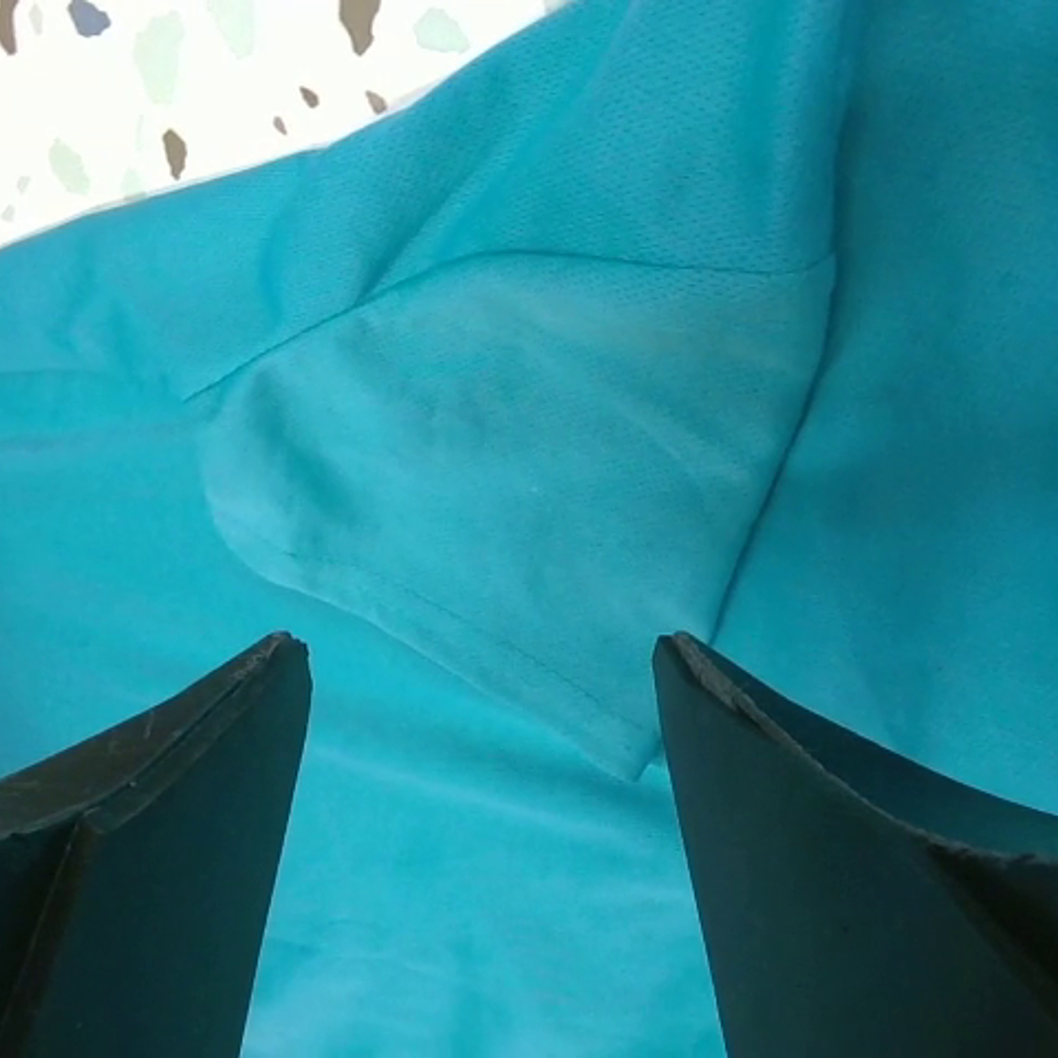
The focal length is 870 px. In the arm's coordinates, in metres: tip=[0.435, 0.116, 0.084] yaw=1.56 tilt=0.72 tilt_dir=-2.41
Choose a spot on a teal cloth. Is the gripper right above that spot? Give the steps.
Teal cloth: at (737, 320)
Where the gripper would land: (624, 533)
Gap right in the image: about 0.026 m
Gap up in the image: about 0.052 m
Image right, in the arm's axes = (cos(yaw), sin(yaw)) = (cos(1.56), sin(1.56)) = (0.011, 1.000)
Image up, in the arm's axes = (-sin(yaw), cos(yaw)) = (-1.000, 0.011)
Move = gap right * image right + gap up * image up = 0.026 * (0.011, 1.000) + 0.052 * (-1.000, 0.011) = (-0.052, 0.027) m
New position = tip + move = (0.435, 0.116) + (-0.052, 0.027) = (0.383, 0.143) m
Distance to move = sqrt((-0.052)^2 + 0.027^2) = 0.059 m
Lined up (within 0.02 m)? 0.059 >= 0.02, so no
